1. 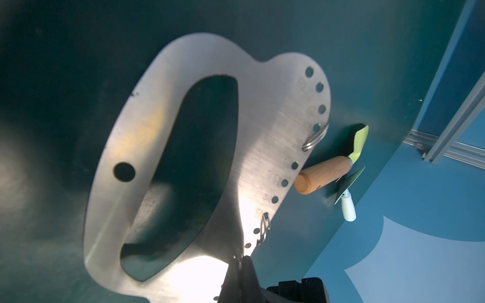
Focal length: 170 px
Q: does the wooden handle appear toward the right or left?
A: right
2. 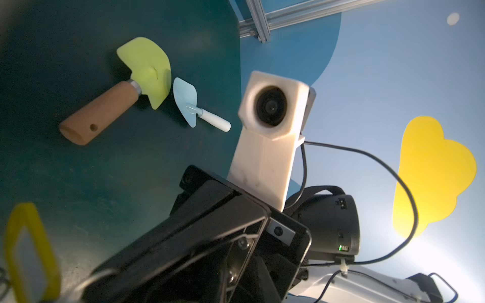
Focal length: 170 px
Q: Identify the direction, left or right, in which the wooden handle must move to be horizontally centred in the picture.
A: right
